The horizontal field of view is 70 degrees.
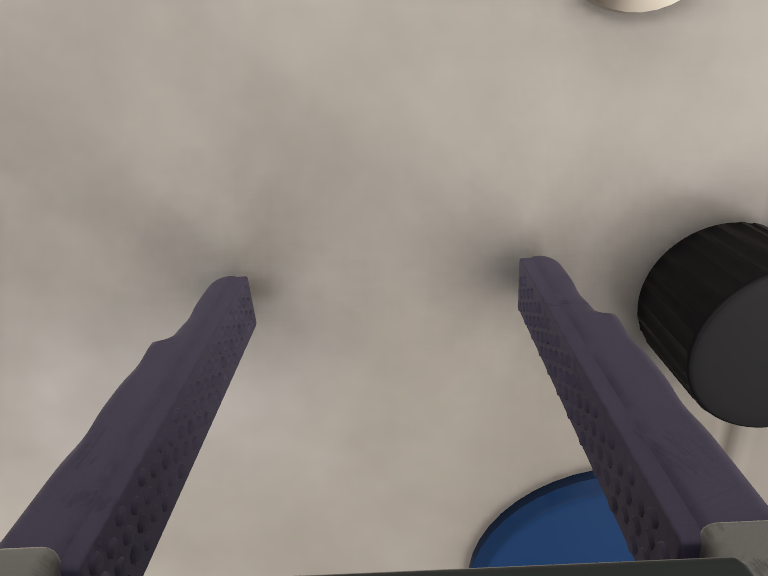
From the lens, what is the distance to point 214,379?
131 mm

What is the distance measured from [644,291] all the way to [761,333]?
36 mm

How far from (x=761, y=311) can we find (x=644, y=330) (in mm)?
40

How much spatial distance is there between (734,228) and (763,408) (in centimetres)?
5.2

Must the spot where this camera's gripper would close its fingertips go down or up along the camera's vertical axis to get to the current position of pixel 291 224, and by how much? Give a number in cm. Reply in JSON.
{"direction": "up", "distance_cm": 2.0}

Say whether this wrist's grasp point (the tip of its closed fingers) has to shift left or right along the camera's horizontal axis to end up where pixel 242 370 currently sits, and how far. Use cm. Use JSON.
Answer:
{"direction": "left", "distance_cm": 4.9}

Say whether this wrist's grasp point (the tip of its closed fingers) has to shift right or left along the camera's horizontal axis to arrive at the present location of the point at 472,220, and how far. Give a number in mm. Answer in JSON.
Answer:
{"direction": "right", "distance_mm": 27}

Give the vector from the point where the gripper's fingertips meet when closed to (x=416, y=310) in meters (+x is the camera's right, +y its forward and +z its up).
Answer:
(0.010, 0.011, -0.006)

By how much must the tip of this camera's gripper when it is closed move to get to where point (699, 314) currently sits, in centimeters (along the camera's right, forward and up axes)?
(8.2, -2.4, -0.6)

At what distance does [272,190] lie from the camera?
6.43 inches

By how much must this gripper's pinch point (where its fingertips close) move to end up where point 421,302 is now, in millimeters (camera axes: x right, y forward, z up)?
(12, 10, -4)

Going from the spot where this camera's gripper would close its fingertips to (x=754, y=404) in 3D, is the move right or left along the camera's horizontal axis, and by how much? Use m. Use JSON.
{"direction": "right", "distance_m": 0.102}

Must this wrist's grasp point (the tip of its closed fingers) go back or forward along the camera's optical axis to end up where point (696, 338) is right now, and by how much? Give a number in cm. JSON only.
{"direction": "back", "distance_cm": 2.4}

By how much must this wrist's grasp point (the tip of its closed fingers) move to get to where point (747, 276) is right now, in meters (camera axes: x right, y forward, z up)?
(0.092, -0.028, 0.004)

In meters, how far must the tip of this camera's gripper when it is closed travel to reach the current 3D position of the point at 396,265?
0.01

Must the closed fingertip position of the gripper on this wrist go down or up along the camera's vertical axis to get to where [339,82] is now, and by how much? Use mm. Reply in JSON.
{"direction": "up", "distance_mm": 57}

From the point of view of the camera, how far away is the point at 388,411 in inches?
7.74

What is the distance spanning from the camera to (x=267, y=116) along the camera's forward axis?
0.15 meters

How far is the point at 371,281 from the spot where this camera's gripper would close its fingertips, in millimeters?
9

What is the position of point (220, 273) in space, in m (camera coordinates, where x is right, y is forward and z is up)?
(-0.052, 0.175, 0.005)
